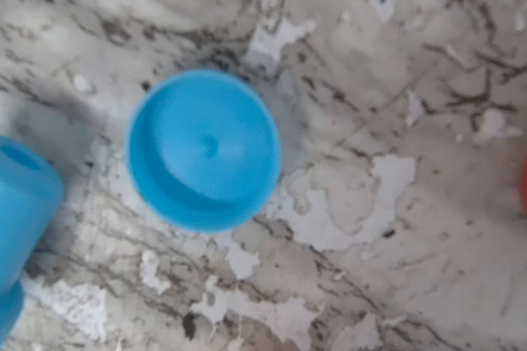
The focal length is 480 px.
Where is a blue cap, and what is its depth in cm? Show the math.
Location: (201, 131)
Edge pixels: (162, 82), (245, 221)
Span in pixels = √((245 − 162)² + (221 − 82)²) = 162 px
True span ≈ 2.6 cm
Depth = focal length × true span ÷ span in pixels = 480 × 2.6 ÷ 162 = 7.7 cm
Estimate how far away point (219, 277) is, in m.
0.099
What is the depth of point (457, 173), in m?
0.091
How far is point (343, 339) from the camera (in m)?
0.106
